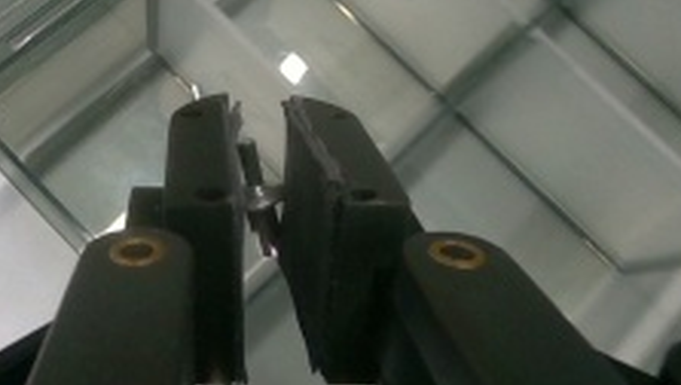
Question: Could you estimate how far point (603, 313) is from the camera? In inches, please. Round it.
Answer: 7 in.

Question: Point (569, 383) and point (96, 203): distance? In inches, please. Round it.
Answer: 5 in.

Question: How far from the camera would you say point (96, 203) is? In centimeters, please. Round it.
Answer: 16 cm.

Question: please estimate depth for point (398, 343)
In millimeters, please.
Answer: 88 mm.

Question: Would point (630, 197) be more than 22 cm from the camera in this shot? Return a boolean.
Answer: False

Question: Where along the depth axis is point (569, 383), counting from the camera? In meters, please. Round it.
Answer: 0.07 m.

